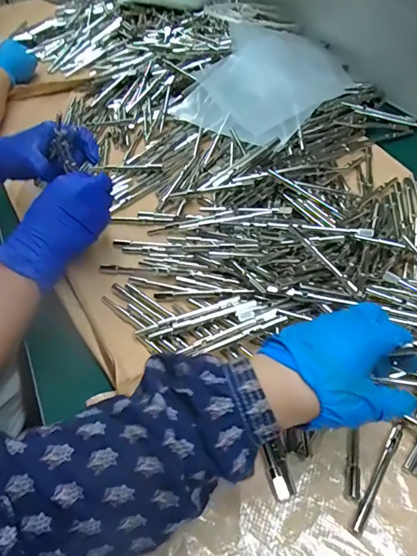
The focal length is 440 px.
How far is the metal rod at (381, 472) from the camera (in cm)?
33.4
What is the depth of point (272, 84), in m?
0.668
